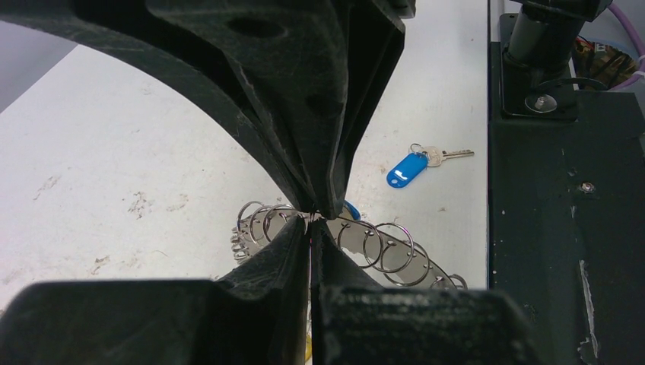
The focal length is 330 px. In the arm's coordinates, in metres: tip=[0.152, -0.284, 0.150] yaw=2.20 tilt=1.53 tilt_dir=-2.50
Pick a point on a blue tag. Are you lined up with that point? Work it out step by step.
Blue tag: pixel (413, 165)
Spot straight below the gripper: (309, 223)
Offset right in the image: about 0.076 m
Offset up in the image: about 0.139 m
Image right, in the arm's axes = (cos(yaw), sin(yaw)) = (cos(2.20), sin(2.20)) = (-0.589, 0.808)
Image up, in the arm's axes = (-sin(yaw), cos(yaw)) = (-0.808, -0.589)
Move = offset right * image right + offset up * image up = 0.076 * (-0.589, 0.808) + 0.139 * (-0.808, -0.589) = (-0.157, -0.020) m
Goal = tip + move = (0.152, -0.284) + (-0.157, -0.020) = (-0.005, -0.304) m
Distance to move = sqrt((-0.157)^2 + (-0.020)^2) = 0.158 m
Lined up (within 0.02 m)? 0.158 >= 0.02, so no
